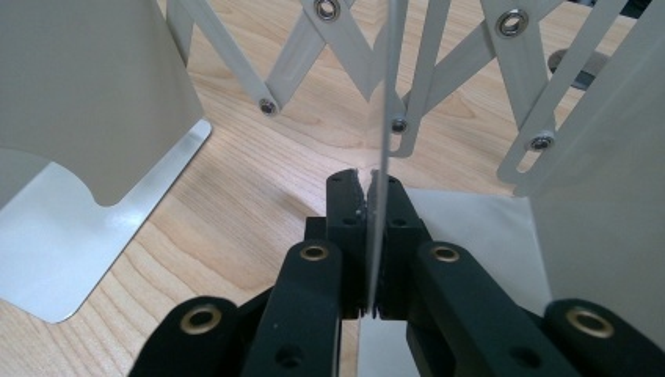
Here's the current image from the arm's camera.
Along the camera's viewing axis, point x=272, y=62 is twenty-six centimetres out.
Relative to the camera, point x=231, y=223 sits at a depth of eighteen centimetres.
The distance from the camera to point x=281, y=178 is twenty centimetres.
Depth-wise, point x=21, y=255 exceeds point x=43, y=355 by three centimetres.
